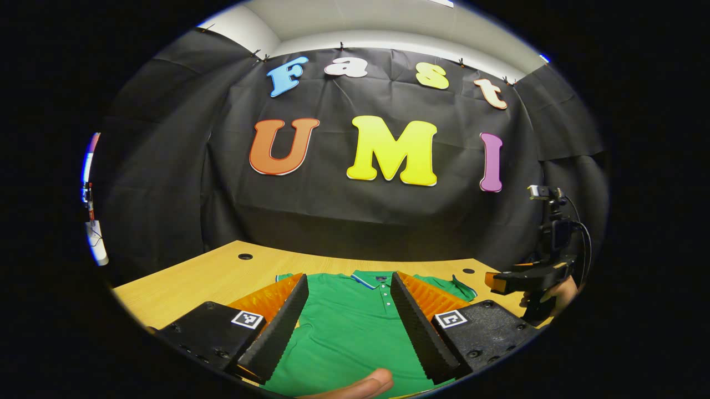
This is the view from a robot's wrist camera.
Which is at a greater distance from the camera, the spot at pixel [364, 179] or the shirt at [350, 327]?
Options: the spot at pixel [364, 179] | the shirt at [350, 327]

the spot at pixel [364, 179]

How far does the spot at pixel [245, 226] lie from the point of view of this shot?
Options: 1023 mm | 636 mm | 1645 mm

636 mm

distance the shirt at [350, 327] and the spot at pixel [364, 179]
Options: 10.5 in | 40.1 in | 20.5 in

20.5 in

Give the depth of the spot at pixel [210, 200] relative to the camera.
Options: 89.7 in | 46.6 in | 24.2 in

24.2 in

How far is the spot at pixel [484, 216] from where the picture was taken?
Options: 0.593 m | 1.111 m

0.593 m

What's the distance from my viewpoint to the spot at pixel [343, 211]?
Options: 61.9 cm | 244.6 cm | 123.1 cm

61.9 cm

